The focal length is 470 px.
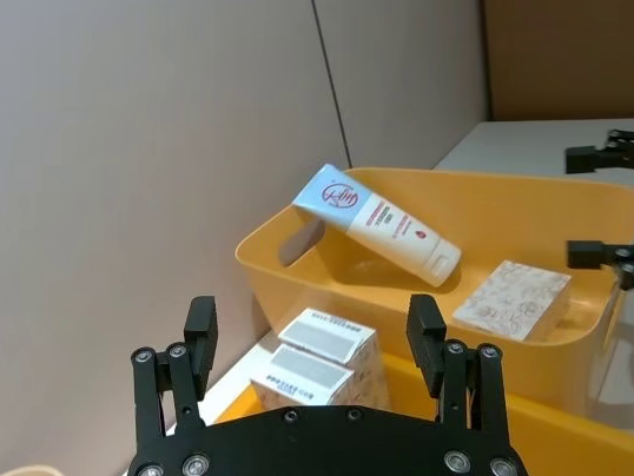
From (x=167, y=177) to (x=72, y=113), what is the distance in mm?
92

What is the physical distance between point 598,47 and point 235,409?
2.579ft

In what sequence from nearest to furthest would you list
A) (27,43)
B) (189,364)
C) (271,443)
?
1. (271,443)
2. (189,364)
3. (27,43)

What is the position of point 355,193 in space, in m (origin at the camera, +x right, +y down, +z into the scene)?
(0.041, -0.048, 0.508)

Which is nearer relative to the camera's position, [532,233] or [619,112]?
[532,233]

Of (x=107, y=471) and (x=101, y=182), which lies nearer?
(x=101, y=182)

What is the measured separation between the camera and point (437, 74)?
74.0 centimetres

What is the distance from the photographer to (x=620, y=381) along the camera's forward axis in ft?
1.26

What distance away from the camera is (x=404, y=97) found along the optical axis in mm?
674

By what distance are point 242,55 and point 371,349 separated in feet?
0.97

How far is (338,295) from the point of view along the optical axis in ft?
1.11

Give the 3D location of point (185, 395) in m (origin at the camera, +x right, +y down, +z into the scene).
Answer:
(-0.041, 0.049, 0.145)

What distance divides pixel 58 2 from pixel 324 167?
0.30m

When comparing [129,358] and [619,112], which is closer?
[129,358]

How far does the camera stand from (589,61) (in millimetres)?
767

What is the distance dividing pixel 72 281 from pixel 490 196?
376 mm

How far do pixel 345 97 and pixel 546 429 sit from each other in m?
0.42

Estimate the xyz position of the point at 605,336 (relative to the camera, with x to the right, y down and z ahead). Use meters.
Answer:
(0.185, 0.063, 0.306)

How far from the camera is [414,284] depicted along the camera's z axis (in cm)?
51.7

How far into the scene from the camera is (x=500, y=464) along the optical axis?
0.378ft

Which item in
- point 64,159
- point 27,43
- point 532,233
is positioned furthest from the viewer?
point 532,233

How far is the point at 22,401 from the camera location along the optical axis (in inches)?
12.79

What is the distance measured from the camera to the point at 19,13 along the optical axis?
0.938 ft
